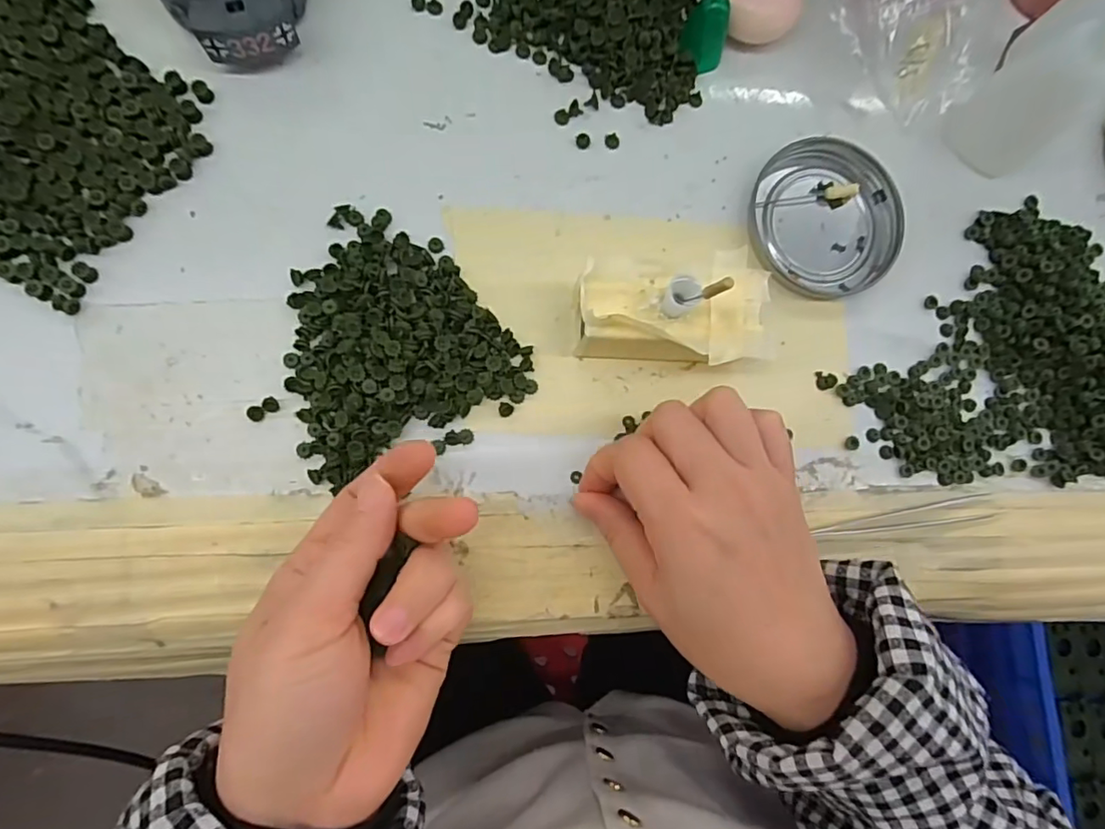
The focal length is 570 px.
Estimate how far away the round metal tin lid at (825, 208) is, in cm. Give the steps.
Edges: (825, 136), (825, 300)
Physical size ≈ 8.3 cm
Size in pixels = 300 − 136 = 164 px
Depth = focal length × physical size ÷ size in pixels = 570 × 8.3 ÷ 164 = 28.8 cm
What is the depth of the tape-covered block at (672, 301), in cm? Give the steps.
Edges: (578, 295), (768, 302)
Physical size ≈ 8.7 cm
Size in pixels = √((768 − 578)² + (302 − 295)²) = 190 px
Depth = focal length × physical size ÷ size in pixels = 570 × 8.7 ÷ 190 = 26.1 cm
